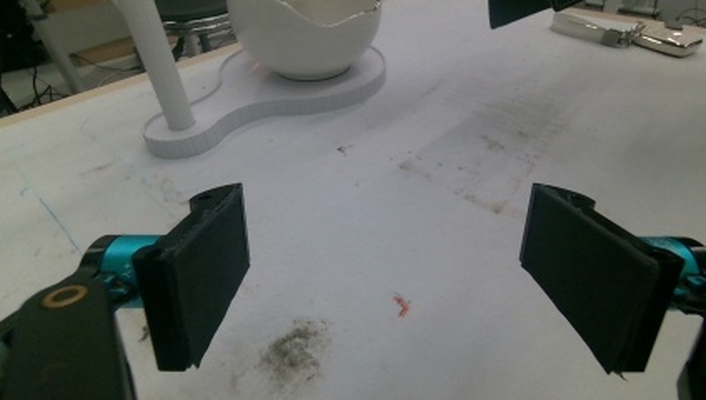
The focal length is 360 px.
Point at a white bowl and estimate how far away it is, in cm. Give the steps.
Position in the image: (305, 37)
Opposite edges: (238, 40), (372, 40)
Size in pixels = 372 − 238 = 134 px
Actual size ≈ 11.5 cm
Depth = focal length × actual size ÷ size in pixels = 360 × 11.5 ÷ 134 = 30.9 cm
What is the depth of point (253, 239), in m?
0.209
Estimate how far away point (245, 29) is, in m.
0.294
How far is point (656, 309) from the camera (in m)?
0.065
